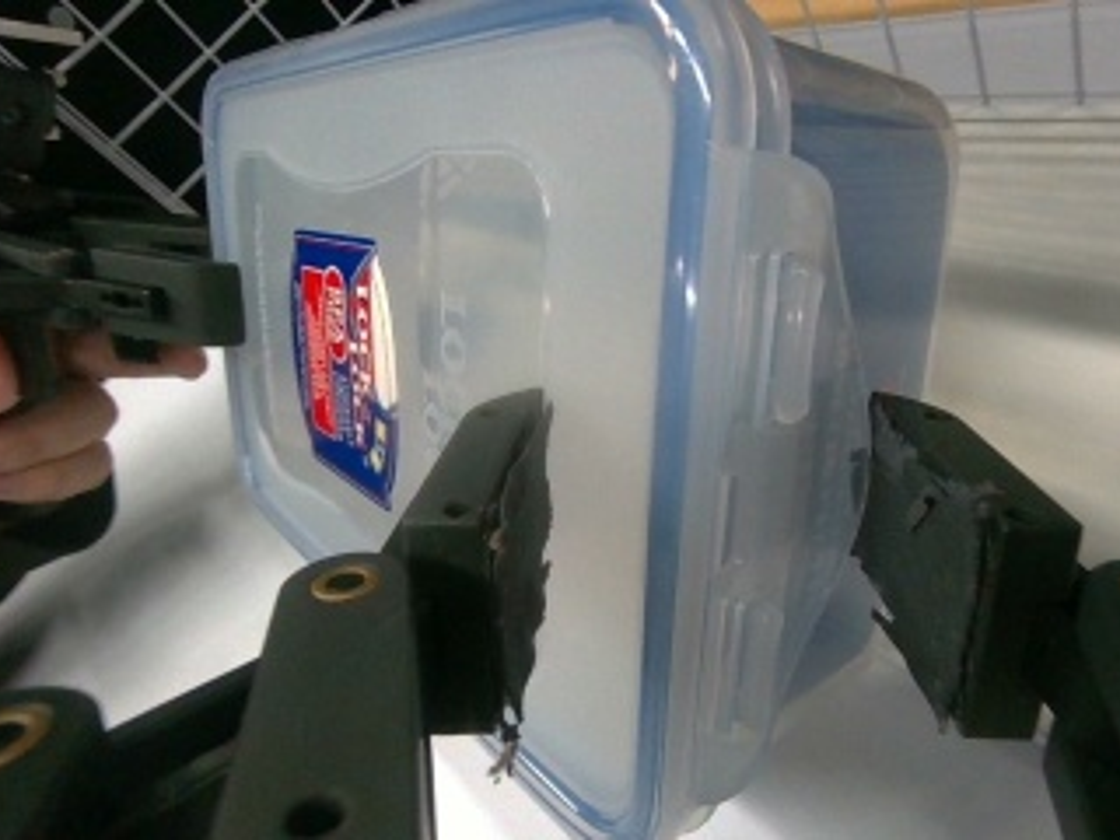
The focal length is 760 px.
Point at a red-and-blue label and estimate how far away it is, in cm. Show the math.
Position in the image: (348, 365)
Edge pixels: (337, 237), (351, 482)
Span in the image = √((351 - 337)² + (482 - 237)²) = 245 px
Real span ≈ 6.4 cm
Depth = focal length · real span / span in the image = 760 · 6.4 / 245 = 19.9 cm
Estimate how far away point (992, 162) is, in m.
0.209
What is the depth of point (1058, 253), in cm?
18.2
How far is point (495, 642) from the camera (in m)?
0.074
